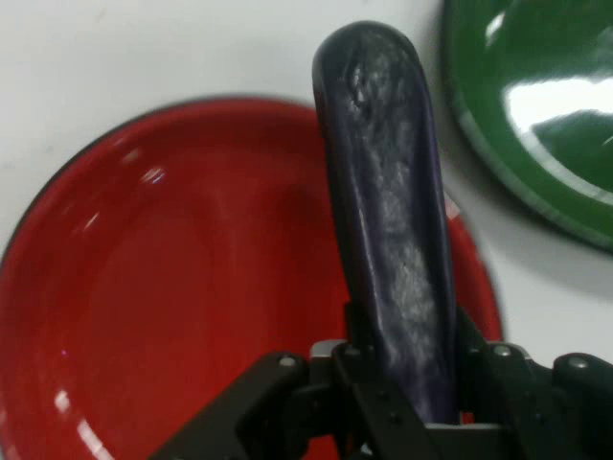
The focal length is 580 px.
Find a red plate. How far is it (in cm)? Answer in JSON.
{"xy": [172, 287], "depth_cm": 30.6}
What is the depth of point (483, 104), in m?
0.297
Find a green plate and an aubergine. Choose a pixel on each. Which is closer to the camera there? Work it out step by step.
Green plate: pixel (536, 115), depth ~ 29.9 cm
Aubergine: pixel (388, 219), depth ~ 16.1 cm
Comparison: 16.1 < 29.9
Closer to the camera: aubergine
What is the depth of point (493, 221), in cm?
29.9
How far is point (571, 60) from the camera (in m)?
0.301
